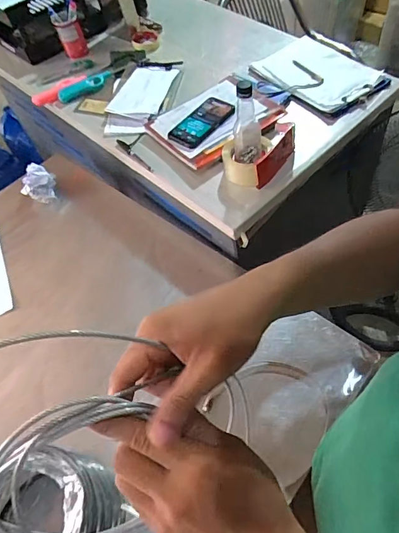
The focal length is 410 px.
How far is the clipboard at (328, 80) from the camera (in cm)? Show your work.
Edges: (249, 66), (390, 81)
Physical size across the view ≈ 37.7 cm
Size in pixels = √((390 − 249)² + (81 − 66)²) = 142 px
Depth = focal length × physical size / size in pixels = 410 × 37.7 / 142 = 108.9 cm
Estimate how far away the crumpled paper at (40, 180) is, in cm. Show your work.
Edges: (38, 164), (38, 201)
Physical size across the view ≈ 9.4 cm
Size in pixels = 201 − 164 = 37 px
Depth = focal length × physical size / size in pixels = 410 × 9.4 / 37 = 104.2 cm
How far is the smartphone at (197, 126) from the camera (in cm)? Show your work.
Edges: (178, 143), (225, 101)
Physical size across the view ≈ 14.9 cm
Size in pixels = √((225 − 178)² + (143 − 101)²) = 63 px
Depth = focal length × physical size / size in pixels = 410 × 14.9 / 63 = 97.0 cm
